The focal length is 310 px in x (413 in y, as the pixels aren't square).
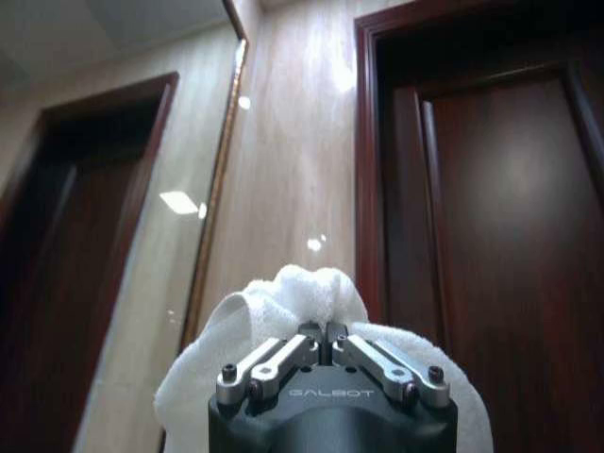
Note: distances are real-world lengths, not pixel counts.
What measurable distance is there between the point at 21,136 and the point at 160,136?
0.989 meters

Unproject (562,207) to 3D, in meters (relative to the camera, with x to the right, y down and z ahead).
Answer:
(0.657, -0.041, 0.792)

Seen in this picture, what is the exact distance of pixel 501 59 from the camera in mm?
976

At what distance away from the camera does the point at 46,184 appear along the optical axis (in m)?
1.402

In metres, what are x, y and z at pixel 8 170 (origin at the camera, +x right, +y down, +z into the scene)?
(-1.393, -0.200, 1.400)

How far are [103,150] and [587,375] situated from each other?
183.5 centimetres

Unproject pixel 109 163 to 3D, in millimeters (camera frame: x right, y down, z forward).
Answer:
(-920, -222, 1392)

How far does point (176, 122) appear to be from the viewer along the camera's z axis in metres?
1.028

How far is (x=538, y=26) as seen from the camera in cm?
93.4

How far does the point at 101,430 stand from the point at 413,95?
3.825ft

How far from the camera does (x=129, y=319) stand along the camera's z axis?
85.7 cm

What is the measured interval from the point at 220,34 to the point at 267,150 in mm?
350

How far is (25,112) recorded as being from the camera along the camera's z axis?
5.158 feet

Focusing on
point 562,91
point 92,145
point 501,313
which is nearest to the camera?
point 501,313

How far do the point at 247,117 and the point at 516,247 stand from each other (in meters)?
0.883

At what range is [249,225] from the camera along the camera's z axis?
0.918 metres

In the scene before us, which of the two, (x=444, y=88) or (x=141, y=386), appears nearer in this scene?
(x=141, y=386)

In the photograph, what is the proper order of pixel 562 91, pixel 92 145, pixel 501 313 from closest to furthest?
pixel 501 313 < pixel 562 91 < pixel 92 145

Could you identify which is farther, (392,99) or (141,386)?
(392,99)

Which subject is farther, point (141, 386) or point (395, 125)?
point (395, 125)

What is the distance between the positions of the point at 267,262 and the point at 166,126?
1.780 feet

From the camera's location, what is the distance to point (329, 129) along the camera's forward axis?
0.976 meters

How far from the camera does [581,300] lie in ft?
2.318
